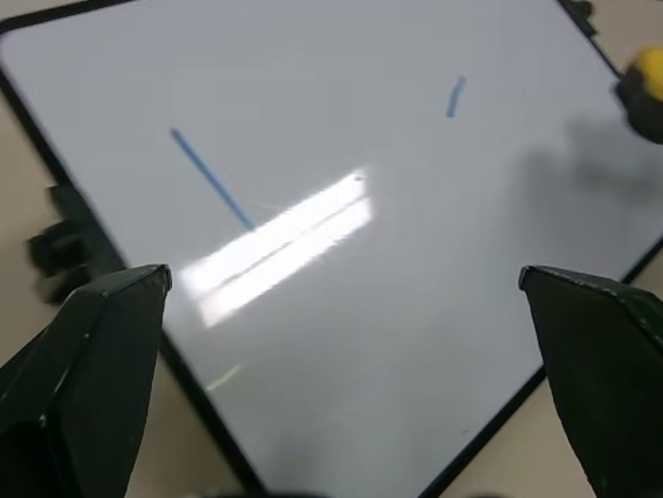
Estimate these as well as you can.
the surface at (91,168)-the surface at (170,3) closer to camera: The surface at (91,168)
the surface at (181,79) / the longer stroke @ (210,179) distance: 39 millimeters
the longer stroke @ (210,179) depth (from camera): 177 millimeters
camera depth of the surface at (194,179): 174 millimeters
